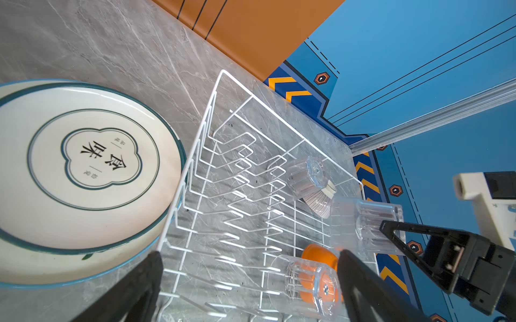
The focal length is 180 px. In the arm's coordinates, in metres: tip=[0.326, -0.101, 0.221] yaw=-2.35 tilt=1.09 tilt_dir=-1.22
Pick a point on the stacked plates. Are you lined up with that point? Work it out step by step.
Stacked plates: at (83, 167)
Going straight down, the gripper lands at: (149, 259)
Error right in the picture ~ -0.094 m
Error up in the picture ~ 0.085 m
Picture right, in the arm's axes = (cos(yaw), sin(yaw)) = (cos(-2.35), sin(-2.35)) = (-0.703, -0.711)
Picture up, in the arm's axes = (-sin(yaw), cos(yaw)) = (0.711, -0.703)
Move = error right * picture right + error up * picture up = -0.094 * (-0.703, -0.711) + 0.085 * (0.711, -0.703) = (0.127, 0.007) m
Goal = tip + move = (0.326, -0.101) + (0.127, 0.007) = (0.453, -0.094) m
Distance to move = sqrt(0.127**2 + 0.007**2) = 0.127 m
Lined up (within 0.02 m)? 0.127 >= 0.02, so no
